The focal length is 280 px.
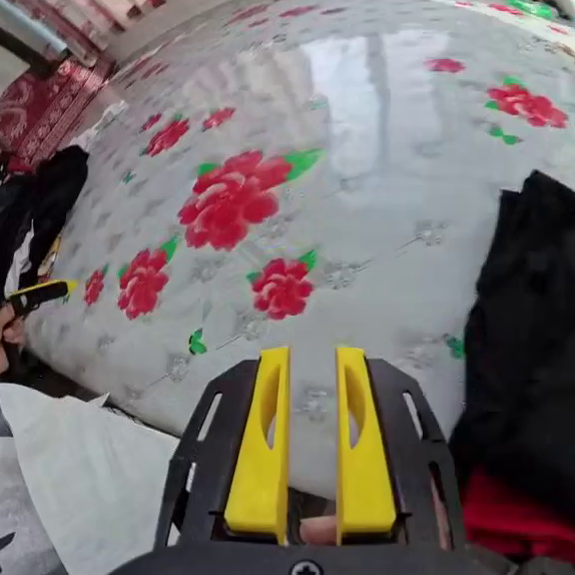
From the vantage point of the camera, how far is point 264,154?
0.505 m

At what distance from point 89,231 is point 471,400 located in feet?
2.935

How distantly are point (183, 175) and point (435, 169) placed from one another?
0.482 metres

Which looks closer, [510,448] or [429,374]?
[510,448]

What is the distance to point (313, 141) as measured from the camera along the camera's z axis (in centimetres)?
47.4

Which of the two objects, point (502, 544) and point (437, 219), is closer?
point (502, 544)

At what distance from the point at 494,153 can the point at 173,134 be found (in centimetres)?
72.6

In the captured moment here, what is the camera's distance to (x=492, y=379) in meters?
0.194

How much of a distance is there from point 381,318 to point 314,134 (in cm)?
35.8

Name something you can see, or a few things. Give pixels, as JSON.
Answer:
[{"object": "flowered bed", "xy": [374, 96]}]

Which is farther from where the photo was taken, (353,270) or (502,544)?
(353,270)

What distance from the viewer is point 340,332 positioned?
321 mm

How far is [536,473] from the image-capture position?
126 millimetres

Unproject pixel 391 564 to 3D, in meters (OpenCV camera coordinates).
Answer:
(0.020, 0.050, 0.033)

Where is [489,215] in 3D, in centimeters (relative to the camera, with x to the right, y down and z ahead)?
(26.0, -10.9, 31.7)

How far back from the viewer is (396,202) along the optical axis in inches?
14.47

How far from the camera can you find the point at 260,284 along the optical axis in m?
0.390

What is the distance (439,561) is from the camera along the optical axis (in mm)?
32
